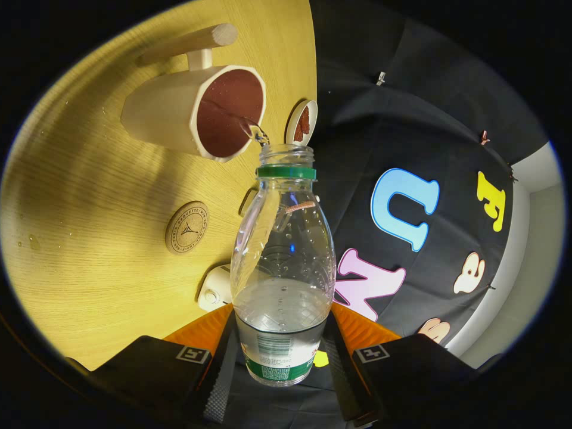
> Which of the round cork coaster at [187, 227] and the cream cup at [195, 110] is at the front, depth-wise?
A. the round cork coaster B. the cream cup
B. the cream cup
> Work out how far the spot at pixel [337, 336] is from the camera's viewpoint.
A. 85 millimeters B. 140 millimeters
A. 85 millimeters
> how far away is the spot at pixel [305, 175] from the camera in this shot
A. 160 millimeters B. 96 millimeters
B. 96 millimeters
